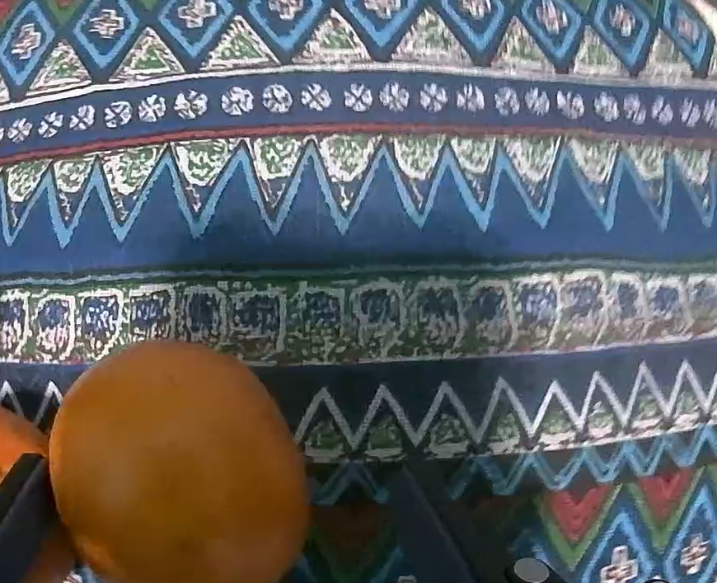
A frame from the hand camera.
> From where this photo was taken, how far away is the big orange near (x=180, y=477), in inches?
3.4in
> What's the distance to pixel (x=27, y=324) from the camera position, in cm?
14.5cm
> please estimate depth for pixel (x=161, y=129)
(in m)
0.165m
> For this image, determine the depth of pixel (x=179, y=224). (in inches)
6.3in
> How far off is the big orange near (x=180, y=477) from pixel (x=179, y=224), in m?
0.097m
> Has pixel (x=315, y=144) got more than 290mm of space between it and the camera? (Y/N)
N
